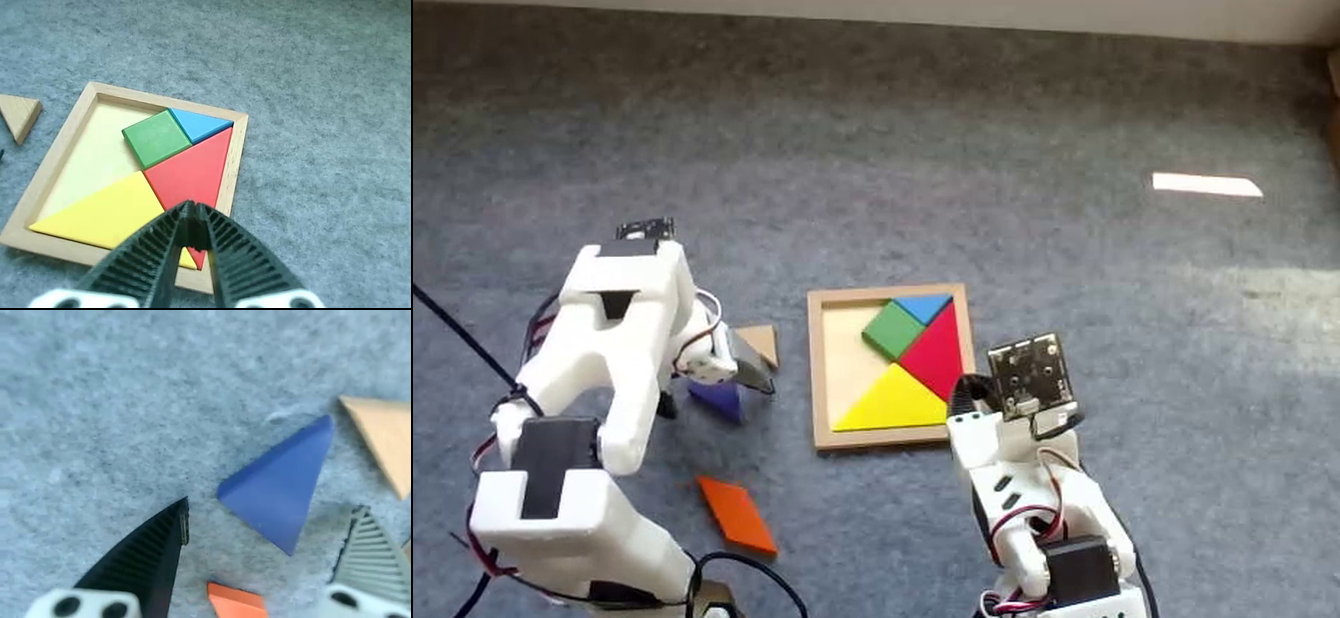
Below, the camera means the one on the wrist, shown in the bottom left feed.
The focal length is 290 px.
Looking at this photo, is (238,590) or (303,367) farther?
(238,590)

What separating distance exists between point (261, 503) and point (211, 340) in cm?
5.9

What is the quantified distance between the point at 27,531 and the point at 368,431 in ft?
0.487

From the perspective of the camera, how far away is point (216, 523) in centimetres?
12.8

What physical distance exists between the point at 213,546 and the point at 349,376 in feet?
0.301

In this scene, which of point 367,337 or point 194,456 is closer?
point 367,337

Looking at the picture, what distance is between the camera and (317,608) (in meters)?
0.071

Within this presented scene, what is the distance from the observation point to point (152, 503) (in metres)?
0.123

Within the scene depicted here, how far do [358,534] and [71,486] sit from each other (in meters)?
0.110

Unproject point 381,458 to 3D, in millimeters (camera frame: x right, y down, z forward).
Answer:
(56, -1, 92)

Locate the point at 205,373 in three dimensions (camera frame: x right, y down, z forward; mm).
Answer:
(0, -27, 89)

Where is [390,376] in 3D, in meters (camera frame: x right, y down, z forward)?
(0.054, -0.026, 0.085)

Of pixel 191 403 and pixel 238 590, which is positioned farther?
pixel 238 590

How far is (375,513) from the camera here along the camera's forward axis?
119mm

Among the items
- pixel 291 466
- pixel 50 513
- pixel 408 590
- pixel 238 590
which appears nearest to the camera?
pixel 408 590

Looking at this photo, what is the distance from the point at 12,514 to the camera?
13.2 cm

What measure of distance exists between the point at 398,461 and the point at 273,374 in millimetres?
49

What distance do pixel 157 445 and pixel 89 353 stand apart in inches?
1.43

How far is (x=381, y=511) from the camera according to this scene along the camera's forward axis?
118 mm

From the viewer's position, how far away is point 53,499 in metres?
0.125

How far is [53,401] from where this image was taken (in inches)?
3.83

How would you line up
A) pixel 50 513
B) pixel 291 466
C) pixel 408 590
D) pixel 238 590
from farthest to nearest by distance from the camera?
1. pixel 238 590
2. pixel 50 513
3. pixel 291 466
4. pixel 408 590

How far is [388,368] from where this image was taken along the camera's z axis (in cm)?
8.4
